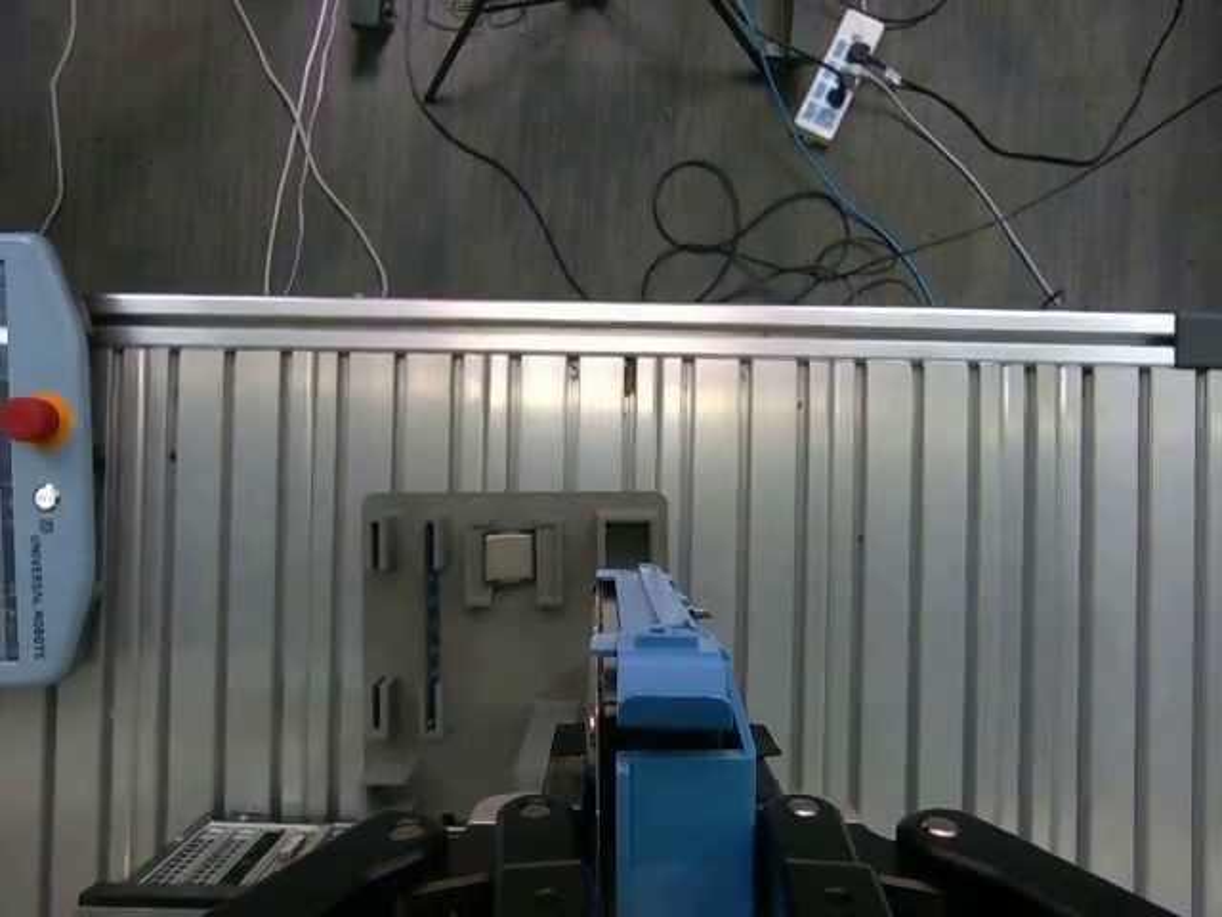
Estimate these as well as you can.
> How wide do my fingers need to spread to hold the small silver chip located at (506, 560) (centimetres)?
About 3.3 centimetres across.
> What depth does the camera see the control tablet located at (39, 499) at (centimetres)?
Approximately 48.7 centimetres.
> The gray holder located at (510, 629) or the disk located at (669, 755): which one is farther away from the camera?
The gray holder is the more distant one.
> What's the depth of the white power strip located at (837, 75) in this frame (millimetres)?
Roughly 1358 millimetres.
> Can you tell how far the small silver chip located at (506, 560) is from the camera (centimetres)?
Maybe 50.6 centimetres.
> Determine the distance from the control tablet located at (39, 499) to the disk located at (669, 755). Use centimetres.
About 52.9 centimetres.
